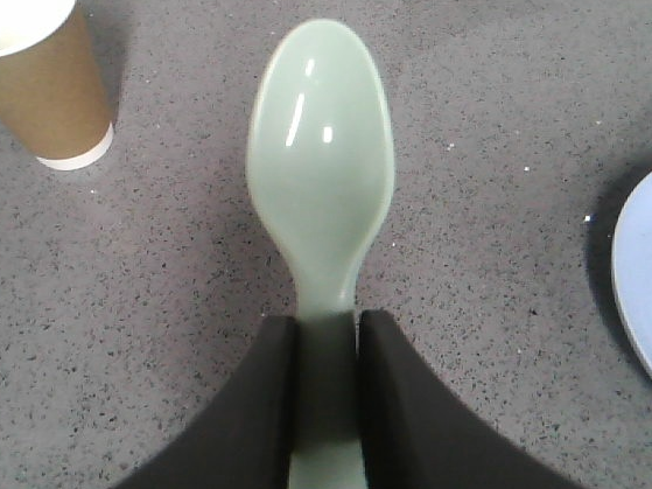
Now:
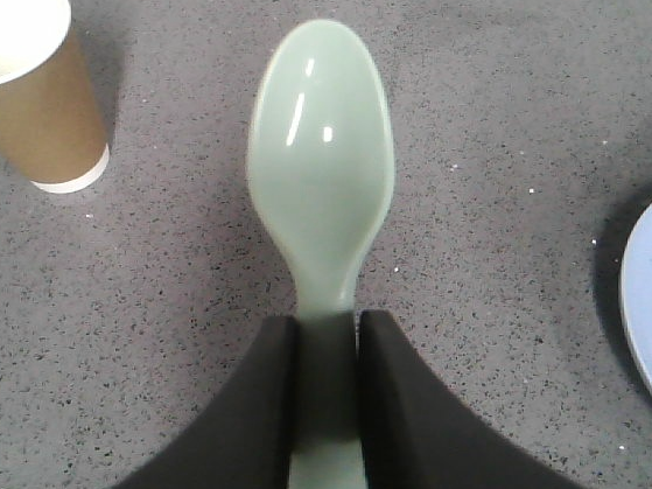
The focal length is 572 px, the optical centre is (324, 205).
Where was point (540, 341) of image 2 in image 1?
[534, 313]
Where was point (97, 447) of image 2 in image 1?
[102, 413]
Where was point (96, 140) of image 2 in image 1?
[100, 118]
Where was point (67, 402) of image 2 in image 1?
[72, 369]
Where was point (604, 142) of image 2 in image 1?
[598, 123]
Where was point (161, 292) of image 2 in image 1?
[164, 265]
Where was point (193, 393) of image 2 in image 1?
[195, 362]
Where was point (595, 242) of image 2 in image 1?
[588, 218]
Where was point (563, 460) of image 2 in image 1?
[556, 427]
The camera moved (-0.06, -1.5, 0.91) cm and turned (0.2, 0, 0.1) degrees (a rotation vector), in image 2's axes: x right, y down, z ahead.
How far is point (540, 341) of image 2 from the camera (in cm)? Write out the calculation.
Match in image 1: (534, 313)
Lens distortion: small
Corrected for the turn = (534, 313) rotated by (-0.2, 0, -0.1) degrees = (534, 315)
Disparity in y = 315 - 341 = -26 px
Pixels from centre = 315 - 205 = 110 px
Depth = (focal length * move down - pixels from centre * move ahead) / disparity = (572 * (-1.5) - 110 * 0.91) / (-26) = (-858 - 100.1) / (-26) = -958.1 / (-26) = 36.9 cm
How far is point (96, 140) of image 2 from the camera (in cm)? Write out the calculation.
Match in image 1: (100, 118)
Lens distortion: small
Corrected for the turn = (100, 118) rotated by (-0.2, 0, -0.1) degrees = (100, 120)
Disparity in y = 120 - 140 = -20 px
Pixels from centre = 120 - 205 = -85 px
Depth = (focal length * move down - pixels from centre * move ahead) / disparity = (572 * (-1.5) - (-85) * 0.91) / (-20) = (-858 - (-77.35)) / (-20) = -780.65 / (-20) = 39.0 cm
